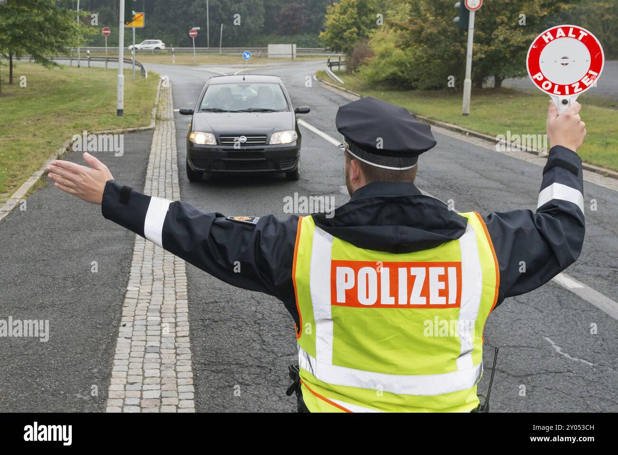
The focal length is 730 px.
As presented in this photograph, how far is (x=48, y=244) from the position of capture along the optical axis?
26.5 feet

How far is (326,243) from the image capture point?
215 centimetres

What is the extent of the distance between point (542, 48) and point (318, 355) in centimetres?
251

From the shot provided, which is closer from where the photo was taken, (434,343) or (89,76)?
(434,343)

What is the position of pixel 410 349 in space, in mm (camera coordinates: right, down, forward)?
(294, 356, 2131)

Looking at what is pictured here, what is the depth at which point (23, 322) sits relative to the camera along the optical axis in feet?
18.9

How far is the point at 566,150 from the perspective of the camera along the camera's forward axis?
2.37 m

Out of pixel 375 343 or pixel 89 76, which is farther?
pixel 89 76

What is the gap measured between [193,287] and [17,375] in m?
2.25

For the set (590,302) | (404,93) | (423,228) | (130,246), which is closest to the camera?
(423,228)

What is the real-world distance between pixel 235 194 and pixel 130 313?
5394 millimetres

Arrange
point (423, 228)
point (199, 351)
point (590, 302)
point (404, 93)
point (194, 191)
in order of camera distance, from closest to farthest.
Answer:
point (423, 228)
point (199, 351)
point (590, 302)
point (194, 191)
point (404, 93)

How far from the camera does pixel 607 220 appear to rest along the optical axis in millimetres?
9867

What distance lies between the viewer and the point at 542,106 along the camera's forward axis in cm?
2531

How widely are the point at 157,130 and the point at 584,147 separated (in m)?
10.4

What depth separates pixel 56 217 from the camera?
937 cm

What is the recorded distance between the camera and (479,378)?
2281 millimetres

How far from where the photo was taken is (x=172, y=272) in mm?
7336

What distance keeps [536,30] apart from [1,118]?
23.0m

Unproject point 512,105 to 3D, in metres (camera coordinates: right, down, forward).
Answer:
(7.27, -4.37, 26.19)

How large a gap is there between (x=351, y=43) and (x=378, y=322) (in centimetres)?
5128

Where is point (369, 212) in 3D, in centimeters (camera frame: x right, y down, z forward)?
(17, -4, 210)

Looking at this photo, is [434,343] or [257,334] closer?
[434,343]
